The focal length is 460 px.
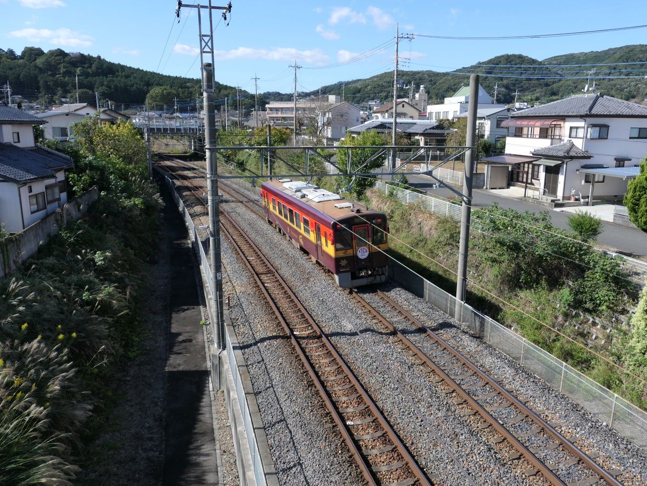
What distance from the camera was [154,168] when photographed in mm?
50618

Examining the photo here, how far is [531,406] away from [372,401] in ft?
10.0

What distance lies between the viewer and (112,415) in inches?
408

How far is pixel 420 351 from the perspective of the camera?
10.7 metres

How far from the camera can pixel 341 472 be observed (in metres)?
7.24

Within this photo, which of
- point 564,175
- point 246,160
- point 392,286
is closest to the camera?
point 392,286

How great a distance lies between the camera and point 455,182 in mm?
30591

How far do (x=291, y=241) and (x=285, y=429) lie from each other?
1223cm

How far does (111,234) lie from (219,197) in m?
11.3

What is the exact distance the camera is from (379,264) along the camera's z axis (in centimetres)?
1485

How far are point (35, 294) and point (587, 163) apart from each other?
85.1ft

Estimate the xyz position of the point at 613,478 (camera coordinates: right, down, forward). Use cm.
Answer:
(441, 358, 688)

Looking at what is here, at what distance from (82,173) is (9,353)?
17.0m

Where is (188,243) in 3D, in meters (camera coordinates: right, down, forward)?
(-6.95, 0.01, 23.97)

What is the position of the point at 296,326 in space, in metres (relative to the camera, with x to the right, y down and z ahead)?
(-0.72, 2.22, 12.35)

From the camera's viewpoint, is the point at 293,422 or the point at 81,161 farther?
the point at 81,161

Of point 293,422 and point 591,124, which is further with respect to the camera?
point 591,124

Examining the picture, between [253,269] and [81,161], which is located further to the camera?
[81,161]

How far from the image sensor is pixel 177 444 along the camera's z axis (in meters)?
9.38

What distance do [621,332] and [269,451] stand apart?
8454 millimetres

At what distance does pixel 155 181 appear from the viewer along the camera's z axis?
40745 millimetres

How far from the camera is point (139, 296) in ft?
53.6

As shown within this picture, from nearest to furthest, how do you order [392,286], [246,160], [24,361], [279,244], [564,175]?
1. [24,361]
2. [392,286]
3. [279,244]
4. [564,175]
5. [246,160]
